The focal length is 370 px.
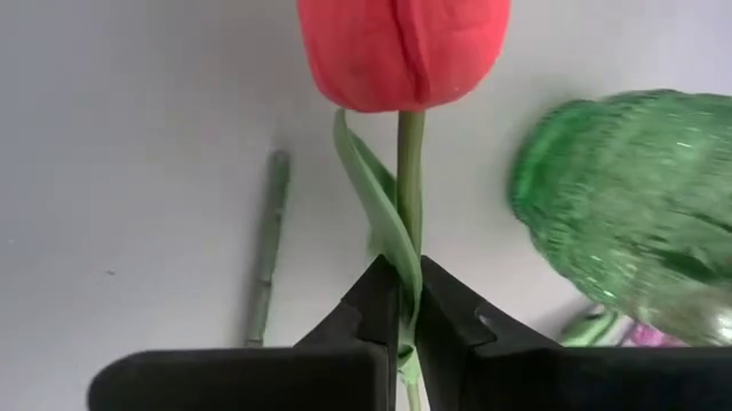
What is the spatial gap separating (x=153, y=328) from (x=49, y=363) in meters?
0.025

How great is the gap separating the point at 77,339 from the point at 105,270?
0.92 inches

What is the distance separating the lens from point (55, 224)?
3.32 inches

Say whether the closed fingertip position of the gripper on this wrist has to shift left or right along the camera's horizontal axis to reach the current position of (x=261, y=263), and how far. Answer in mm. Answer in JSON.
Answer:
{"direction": "left", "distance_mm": 45}

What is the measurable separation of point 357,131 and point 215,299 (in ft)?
0.225

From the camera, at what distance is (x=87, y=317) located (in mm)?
98

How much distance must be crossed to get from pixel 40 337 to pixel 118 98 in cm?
6.7

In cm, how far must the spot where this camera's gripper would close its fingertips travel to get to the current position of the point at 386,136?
4.3

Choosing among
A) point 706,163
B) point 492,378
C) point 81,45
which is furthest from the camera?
point 706,163

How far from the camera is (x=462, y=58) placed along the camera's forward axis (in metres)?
0.070

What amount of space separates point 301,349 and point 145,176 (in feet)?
0.244

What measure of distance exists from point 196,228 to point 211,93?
37 mm

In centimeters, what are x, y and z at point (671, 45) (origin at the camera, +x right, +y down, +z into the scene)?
(14.3, -7.8, 17.3)

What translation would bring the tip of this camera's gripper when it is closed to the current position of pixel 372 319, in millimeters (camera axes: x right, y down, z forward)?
(-10, 1, -42)

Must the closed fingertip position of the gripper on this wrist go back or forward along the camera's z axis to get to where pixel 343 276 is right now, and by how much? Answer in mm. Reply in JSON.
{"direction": "forward", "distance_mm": 30}

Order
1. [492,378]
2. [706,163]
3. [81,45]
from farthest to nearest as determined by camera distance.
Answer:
[706,163]
[81,45]
[492,378]

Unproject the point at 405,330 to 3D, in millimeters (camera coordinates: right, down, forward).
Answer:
(9, 31, 96)

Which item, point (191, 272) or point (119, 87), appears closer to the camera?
point (119, 87)

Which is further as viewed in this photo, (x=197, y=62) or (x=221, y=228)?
(x=221, y=228)

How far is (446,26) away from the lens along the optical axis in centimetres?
6.7

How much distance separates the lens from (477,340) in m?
0.060

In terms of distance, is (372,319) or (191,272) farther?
(191,272)

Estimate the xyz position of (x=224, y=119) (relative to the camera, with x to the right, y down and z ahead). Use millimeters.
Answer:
(-36, -23, 92)

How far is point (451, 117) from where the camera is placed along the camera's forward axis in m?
0.129

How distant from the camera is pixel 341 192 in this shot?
0.396 ft

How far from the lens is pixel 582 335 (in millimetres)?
259

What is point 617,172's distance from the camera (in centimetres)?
10.8
